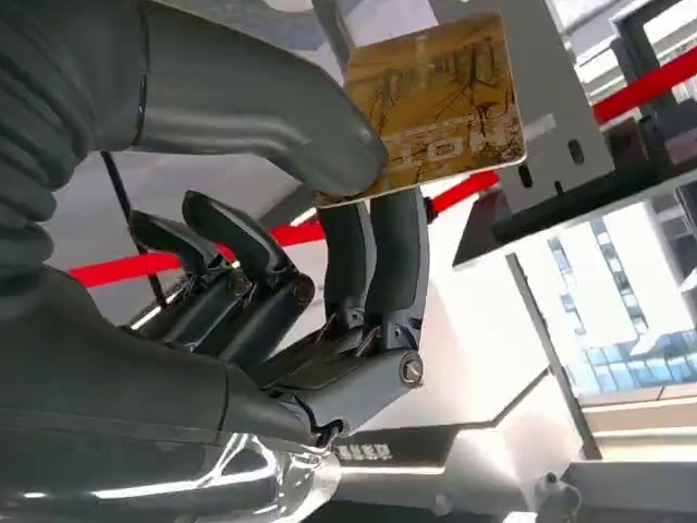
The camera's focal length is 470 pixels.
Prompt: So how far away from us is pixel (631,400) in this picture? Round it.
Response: about 3.7 m

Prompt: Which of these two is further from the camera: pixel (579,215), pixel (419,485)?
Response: pixel (419,485)

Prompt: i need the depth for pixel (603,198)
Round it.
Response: about 0.8 m

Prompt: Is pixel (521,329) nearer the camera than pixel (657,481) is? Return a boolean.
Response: false

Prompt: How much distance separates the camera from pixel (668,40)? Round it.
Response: about 2.9 m

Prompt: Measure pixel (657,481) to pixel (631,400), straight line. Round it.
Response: about 0.9 m

